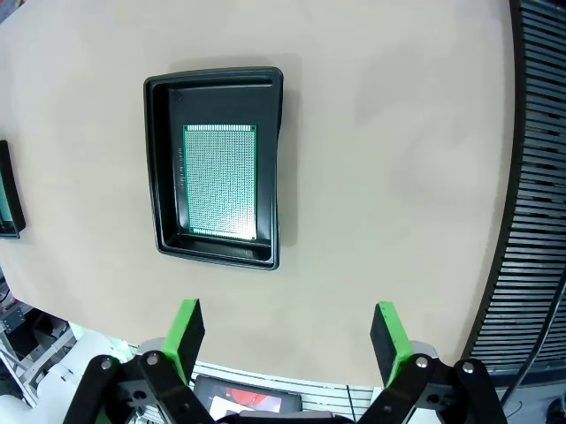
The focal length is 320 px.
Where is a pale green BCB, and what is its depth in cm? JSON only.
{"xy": [218, 182], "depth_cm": 32.0}
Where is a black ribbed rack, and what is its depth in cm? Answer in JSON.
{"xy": [531, 176], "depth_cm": 22.0}
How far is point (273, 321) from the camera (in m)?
0.369
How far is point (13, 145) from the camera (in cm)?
38.8
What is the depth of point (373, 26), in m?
0.232
